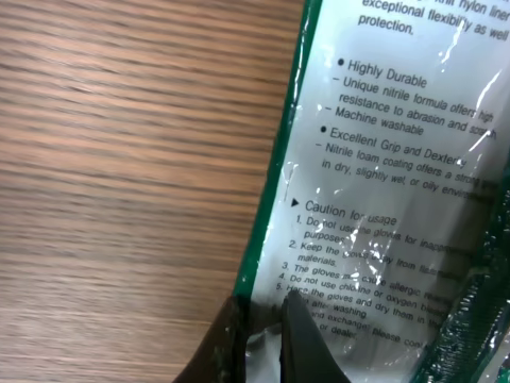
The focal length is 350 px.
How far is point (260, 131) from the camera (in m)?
0.09
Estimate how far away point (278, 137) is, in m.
0.09
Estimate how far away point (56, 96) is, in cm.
8.8
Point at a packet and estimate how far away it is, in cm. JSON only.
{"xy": [414, 73], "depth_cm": 8.4}
